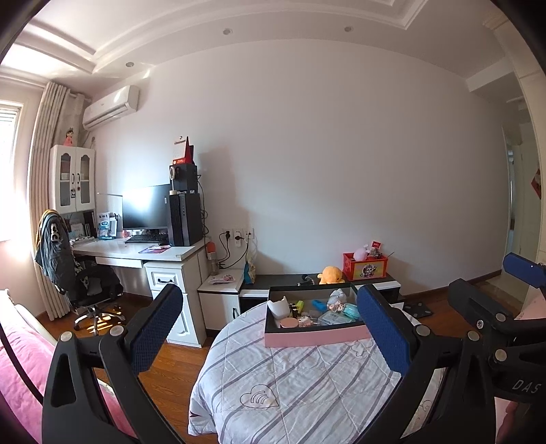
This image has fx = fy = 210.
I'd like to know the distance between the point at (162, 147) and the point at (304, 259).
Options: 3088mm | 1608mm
1608mm
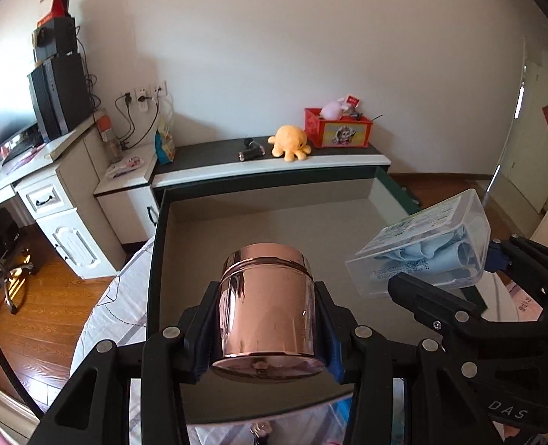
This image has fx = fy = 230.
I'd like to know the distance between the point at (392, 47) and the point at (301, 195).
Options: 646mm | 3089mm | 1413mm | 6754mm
1413mm
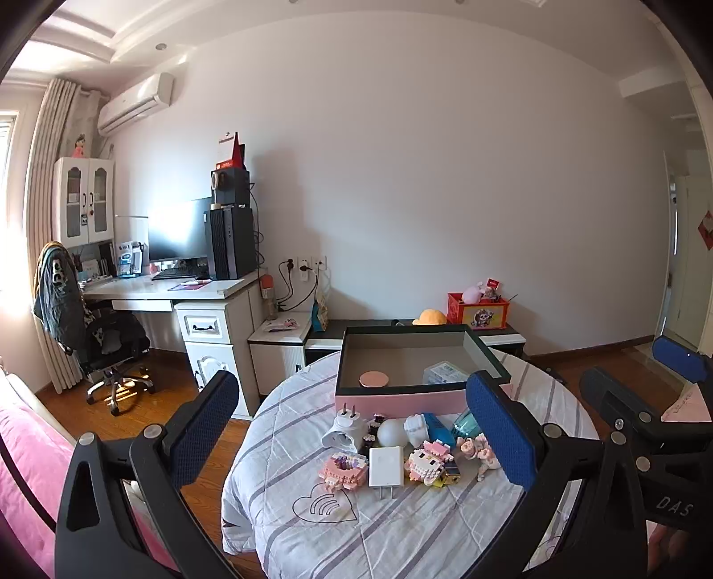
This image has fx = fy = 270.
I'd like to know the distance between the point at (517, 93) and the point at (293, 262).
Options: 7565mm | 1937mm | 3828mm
1937mm
